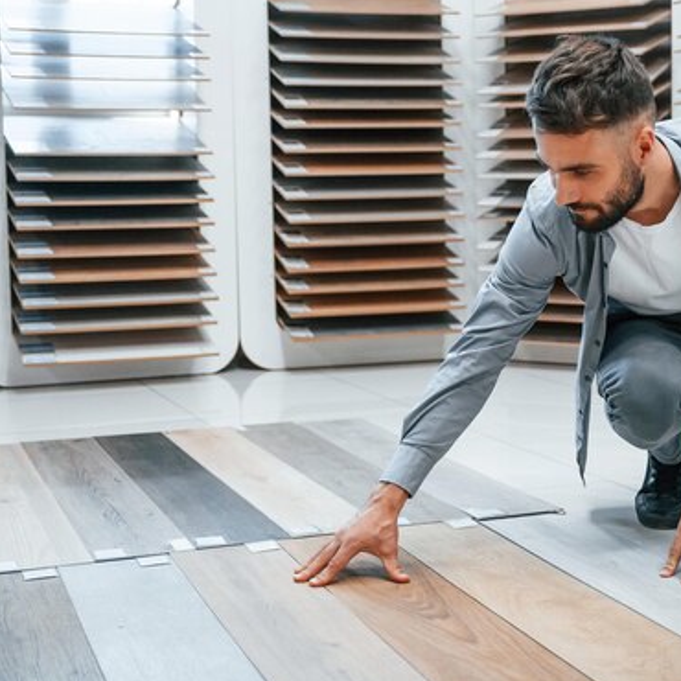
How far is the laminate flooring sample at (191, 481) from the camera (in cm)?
262.7
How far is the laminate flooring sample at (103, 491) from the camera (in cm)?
257.1
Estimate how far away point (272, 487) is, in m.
2.715
